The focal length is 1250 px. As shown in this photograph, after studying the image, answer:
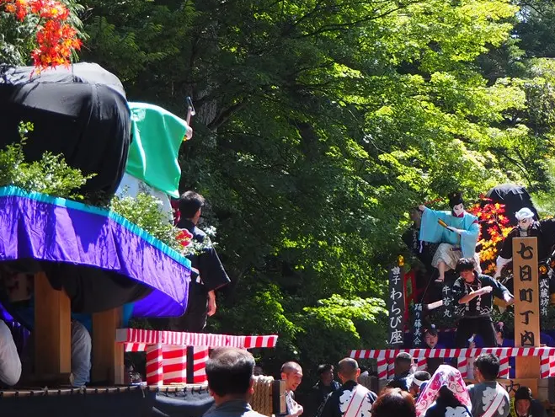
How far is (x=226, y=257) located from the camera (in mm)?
21718

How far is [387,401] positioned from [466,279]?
43.1 feet

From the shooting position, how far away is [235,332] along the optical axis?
70.6ft

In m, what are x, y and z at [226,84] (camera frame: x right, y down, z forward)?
(-0.86, -2.08, 21.00)

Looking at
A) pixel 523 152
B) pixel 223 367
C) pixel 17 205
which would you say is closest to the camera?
pixel 223 367

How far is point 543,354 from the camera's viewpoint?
19205 mm

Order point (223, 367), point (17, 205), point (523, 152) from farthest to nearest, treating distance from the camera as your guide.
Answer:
point (523, 152) → point (17, 205) → point (223, 367)

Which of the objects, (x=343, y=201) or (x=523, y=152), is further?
(x=523, y=152)

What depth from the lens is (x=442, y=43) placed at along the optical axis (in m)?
24.1

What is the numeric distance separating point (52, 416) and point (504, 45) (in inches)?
1214

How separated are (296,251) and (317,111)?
260 cm

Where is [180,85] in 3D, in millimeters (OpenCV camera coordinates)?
(-1645, -2090, 21288)

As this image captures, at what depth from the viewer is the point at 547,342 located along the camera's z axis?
76.8 ft

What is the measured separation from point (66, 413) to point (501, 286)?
14170mm

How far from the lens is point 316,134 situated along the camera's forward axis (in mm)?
23186

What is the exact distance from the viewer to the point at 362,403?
12482 mm

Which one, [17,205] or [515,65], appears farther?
[515,65]

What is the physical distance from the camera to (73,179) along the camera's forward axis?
9175mm

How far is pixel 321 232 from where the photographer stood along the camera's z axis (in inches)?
862

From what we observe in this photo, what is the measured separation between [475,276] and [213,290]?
23.3ft

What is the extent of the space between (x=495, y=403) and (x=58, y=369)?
4.95m

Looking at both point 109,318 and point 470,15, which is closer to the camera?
point 109,318

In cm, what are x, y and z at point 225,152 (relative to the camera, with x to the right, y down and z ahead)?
(-91, -98, 2181)
